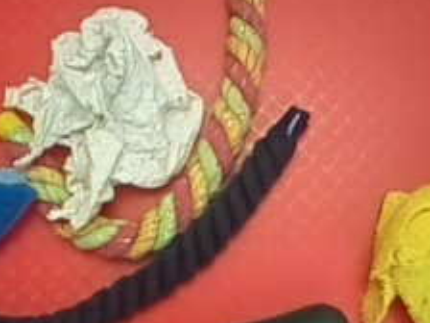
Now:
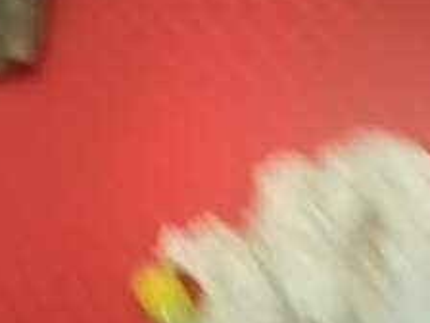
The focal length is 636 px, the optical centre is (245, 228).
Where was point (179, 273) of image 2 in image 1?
[18, 112]
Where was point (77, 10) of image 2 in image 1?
out of view
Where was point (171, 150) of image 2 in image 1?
[0, 50]
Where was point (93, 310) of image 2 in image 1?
out of view
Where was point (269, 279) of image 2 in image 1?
[67, 95]
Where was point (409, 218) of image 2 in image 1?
[131, 43]
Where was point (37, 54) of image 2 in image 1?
out of view
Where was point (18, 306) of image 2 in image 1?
out of view
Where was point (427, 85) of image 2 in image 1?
out of view
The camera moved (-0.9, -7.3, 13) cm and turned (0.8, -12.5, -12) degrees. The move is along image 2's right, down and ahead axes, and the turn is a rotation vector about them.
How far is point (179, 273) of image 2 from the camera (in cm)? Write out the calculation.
Same point in image 1: (18, 112)
Lens distortion: small
Without the rotation = (18, 112) rotated by (-0.8, 12.5, 12) degrees = (191, 98)
Parallax in y = 98 - 273 = -175 px
Pixels from centre = 98 - 228 = -130 px
Depth = (focal length * move down - pixels from centre * move ahead) / parallax = (636 * (-7.3) - (-130) * 13) / (-175) = (-4642.8 - (-1690)) / (-175) = -2952.8 / (-175) = 16.9 cm
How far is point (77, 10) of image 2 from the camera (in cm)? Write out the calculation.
Same point in image 1: out of view, so can't triangulate
Depth by eye ≈ 19.7 cm
